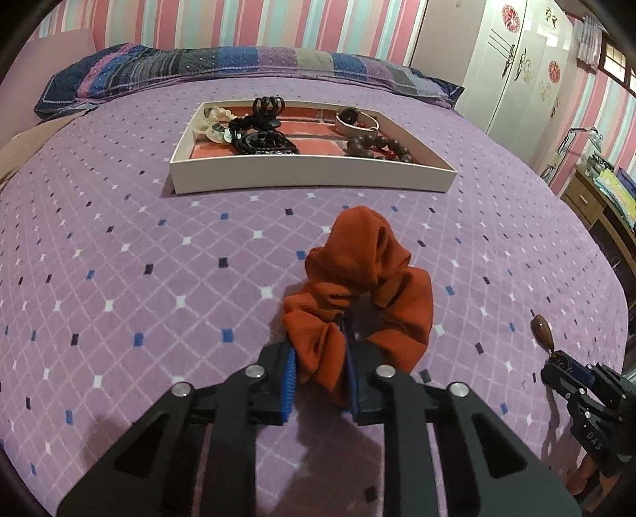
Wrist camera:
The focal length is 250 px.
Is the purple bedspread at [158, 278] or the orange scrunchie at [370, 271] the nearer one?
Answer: the orange scrunchie
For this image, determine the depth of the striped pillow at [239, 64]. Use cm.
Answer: 70.0 centimetres
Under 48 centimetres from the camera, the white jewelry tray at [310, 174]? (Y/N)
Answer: Y
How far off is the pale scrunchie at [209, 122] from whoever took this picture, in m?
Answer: 0.266 metres
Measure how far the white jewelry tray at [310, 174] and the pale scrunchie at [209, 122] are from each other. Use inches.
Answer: 6.9 inches
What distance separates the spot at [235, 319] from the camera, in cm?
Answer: 12.9 centimetres
